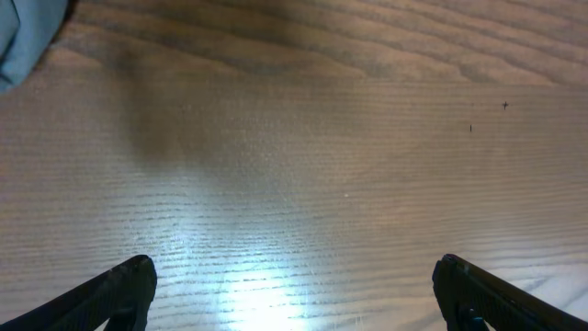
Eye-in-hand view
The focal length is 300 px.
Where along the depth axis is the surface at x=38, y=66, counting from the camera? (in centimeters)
Approximately 15.5 centimetres
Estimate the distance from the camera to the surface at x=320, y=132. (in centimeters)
Approximately 20.2 centimetres
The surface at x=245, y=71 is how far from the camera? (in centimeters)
Approximately 18.4 centimetres
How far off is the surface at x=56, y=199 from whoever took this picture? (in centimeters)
Approximately 16.4 centimetres
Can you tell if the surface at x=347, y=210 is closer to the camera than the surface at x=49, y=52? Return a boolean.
False
